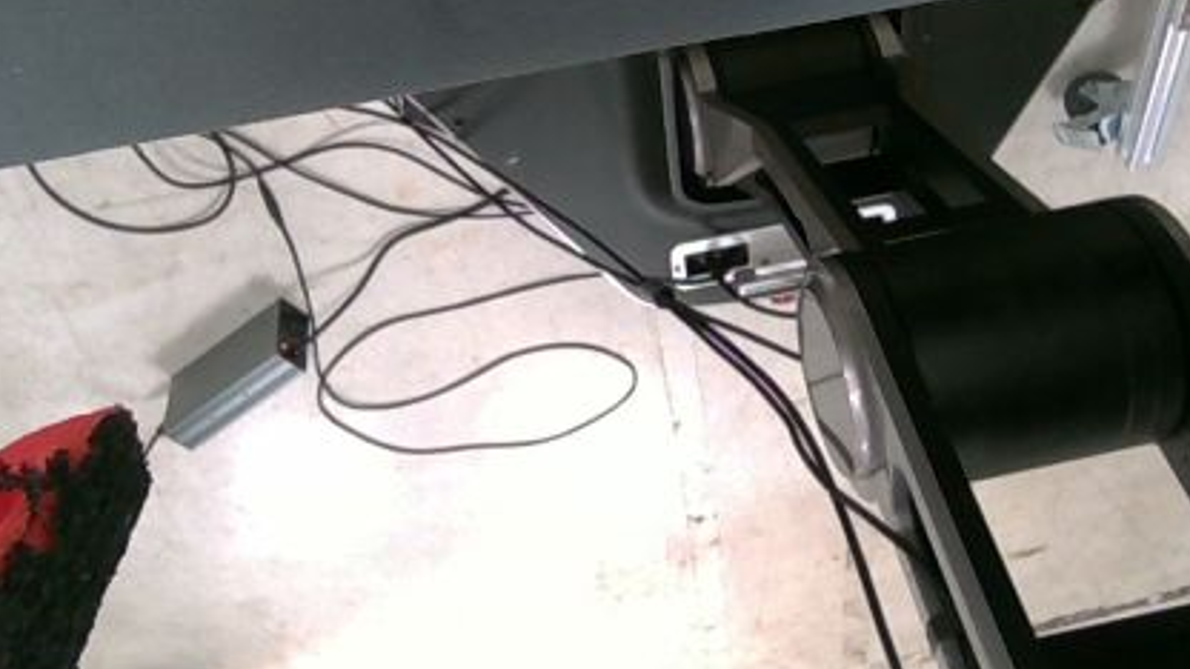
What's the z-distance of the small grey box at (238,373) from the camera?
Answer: 132.9 centimetres
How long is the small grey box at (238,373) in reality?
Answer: 22.8 centimetres
